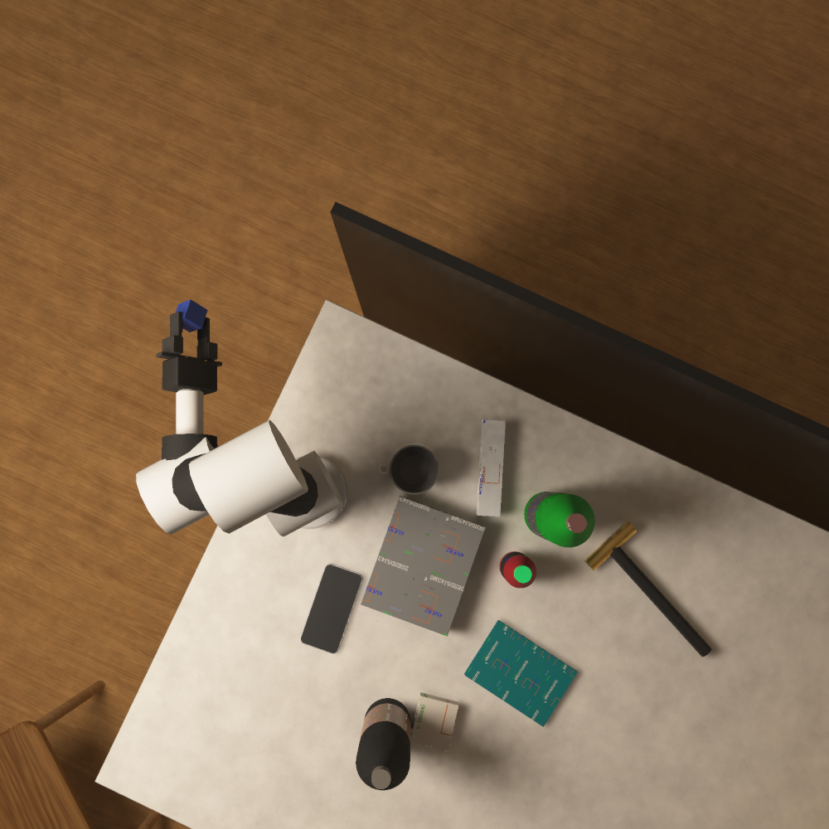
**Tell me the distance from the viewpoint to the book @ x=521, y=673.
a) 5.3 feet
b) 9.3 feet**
a) 5.3 feet

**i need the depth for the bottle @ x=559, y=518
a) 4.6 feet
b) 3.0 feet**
a) 4.6 feet

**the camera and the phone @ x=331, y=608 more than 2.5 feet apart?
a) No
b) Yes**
b) Yes

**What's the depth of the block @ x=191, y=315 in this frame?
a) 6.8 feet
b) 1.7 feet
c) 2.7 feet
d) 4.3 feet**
d) 4.3 feet

